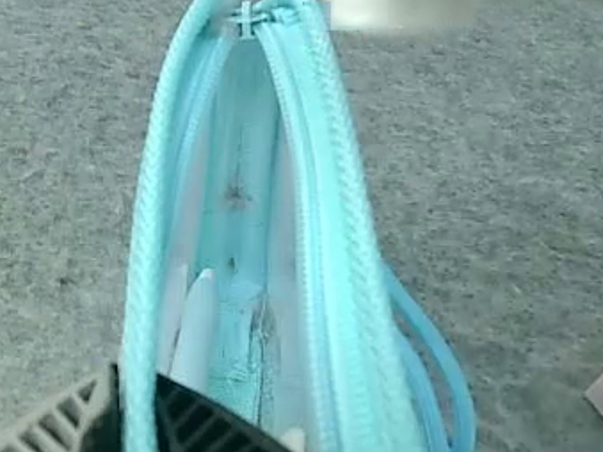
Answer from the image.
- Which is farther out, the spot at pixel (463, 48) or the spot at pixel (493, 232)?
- The spot at pixel (463, 48).
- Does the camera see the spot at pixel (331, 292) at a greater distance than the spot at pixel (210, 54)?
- No.
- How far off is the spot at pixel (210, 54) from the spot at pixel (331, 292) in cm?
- 6.8 cm.
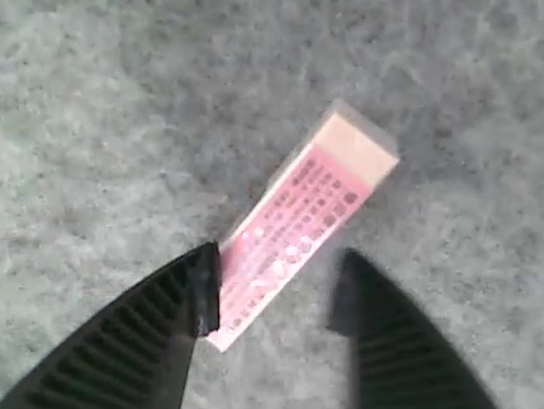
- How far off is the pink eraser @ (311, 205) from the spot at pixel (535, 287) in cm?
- 5.6 cm.
